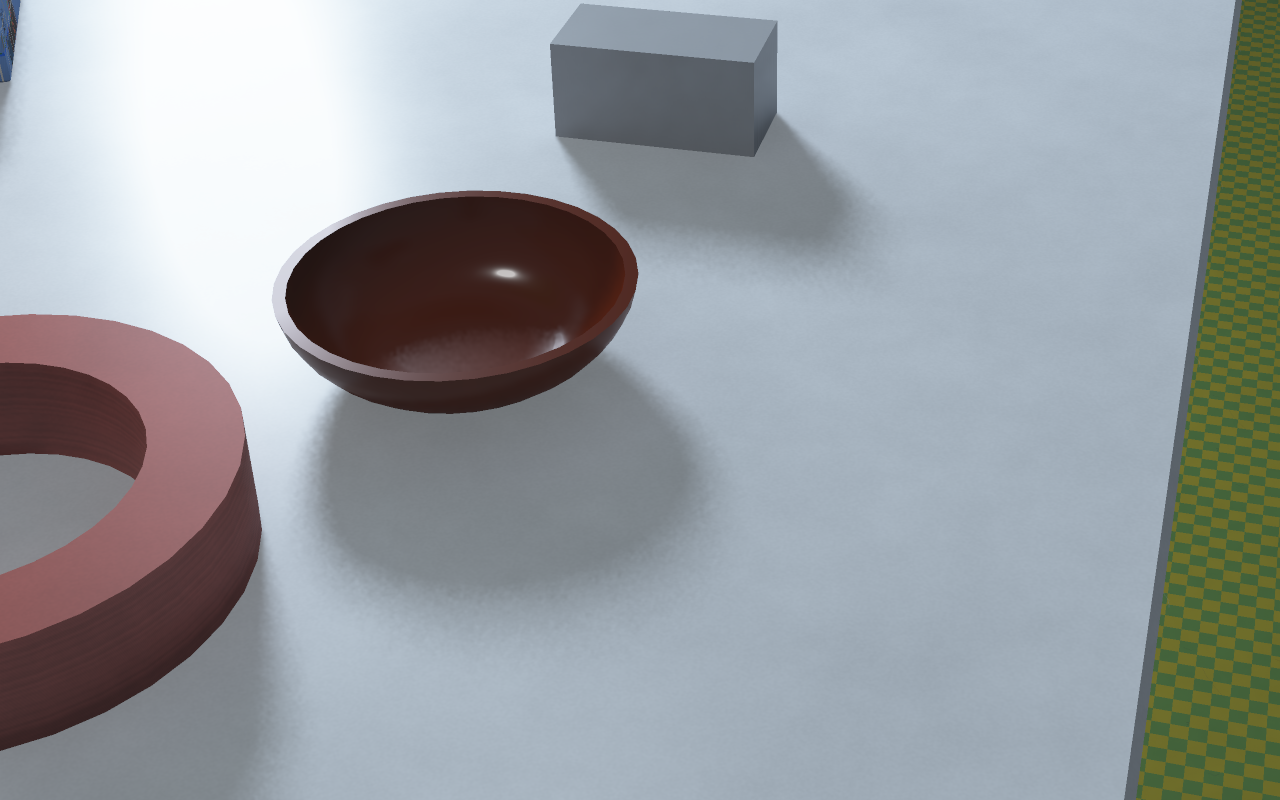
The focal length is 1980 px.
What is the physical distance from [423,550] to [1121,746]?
0.469 ft

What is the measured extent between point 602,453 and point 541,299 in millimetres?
58

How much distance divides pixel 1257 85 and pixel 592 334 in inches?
91.35

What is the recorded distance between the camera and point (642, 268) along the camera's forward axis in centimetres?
49.2

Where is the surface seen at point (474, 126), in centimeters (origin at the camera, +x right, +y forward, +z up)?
(-4.7, 55.9, 7.7)

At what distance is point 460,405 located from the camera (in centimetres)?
42.3

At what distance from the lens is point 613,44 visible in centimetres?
53.5

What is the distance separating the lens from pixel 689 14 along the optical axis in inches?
21.63

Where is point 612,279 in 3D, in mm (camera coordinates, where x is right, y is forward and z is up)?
(-6, 458, 28)

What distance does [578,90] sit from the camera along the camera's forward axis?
542 mm

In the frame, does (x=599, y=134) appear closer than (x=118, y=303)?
No

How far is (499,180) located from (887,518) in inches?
6.88

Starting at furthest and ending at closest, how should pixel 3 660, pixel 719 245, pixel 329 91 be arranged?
pixel 329 91 > pixel 719 245 > pixel 3 660

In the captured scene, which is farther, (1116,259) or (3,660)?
(1116,259)

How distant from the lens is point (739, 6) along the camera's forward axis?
24.47 inches

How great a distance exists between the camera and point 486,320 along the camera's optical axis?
18.38 inches

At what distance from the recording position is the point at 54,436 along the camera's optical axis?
43.2 centimetres
